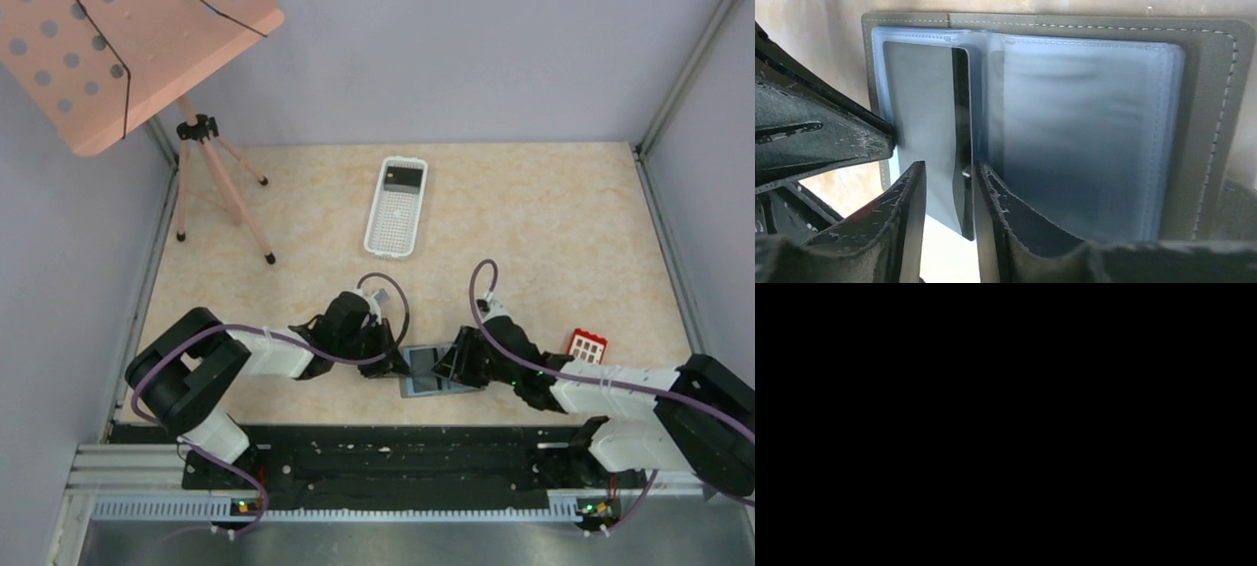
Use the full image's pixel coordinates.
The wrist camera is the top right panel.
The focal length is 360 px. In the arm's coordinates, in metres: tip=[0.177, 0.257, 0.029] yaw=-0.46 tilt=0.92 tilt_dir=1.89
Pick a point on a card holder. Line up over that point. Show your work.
Card holder: pixel (1212, 83)
Going straight down, the gripper lands at: (968, 160)
Offset right in the image ≈ 0.083 m
Offset up in the image ≈ 0.044 m
Image right, in the arm's axes = (cos(yaw), sin(yaw)) = (cos(-0.46), sin(-0.46)) = (0.896, -0.444)
Image up, in the arm's axes = (-sin(yaw), cos(yaw)) = (0.444, 0.896)
Move = offset right · image right + offset up · image up = 0.083 · (0.896, -0.444) + 0.044 · (0.444, 0.896) = (0.094, 0.003) m
New position = tip + move = (0.177, 0.257) + (0.094, 0.003) = (0.271, 0.260) m
Distance to move = √(0.094² + 0.003²) = 0.094 m
Lined up before moving (within 0.02 m)? 0.094 ≥ 0.02, so no
